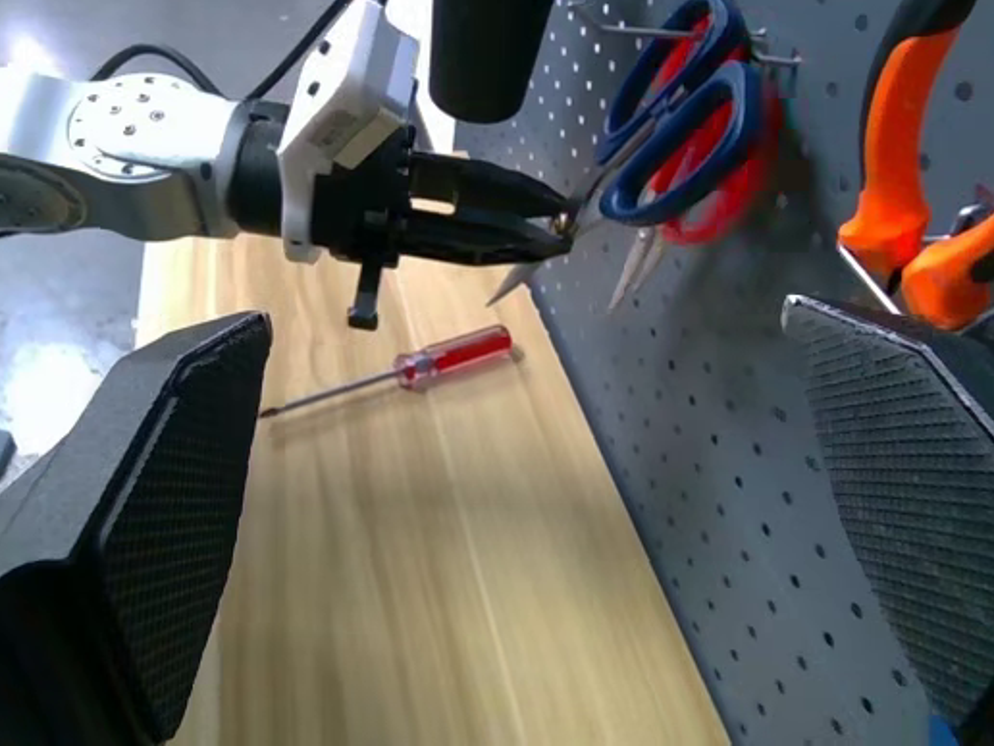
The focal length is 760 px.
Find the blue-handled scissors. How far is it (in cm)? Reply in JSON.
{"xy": [686, 99], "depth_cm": 28.0}
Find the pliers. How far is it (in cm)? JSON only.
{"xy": [942, 278], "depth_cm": 19.0}
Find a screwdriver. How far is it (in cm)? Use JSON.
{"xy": [417, 369], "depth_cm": 50.8}
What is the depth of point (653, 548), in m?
0.429
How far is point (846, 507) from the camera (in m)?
0.092
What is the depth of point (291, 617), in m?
0.380
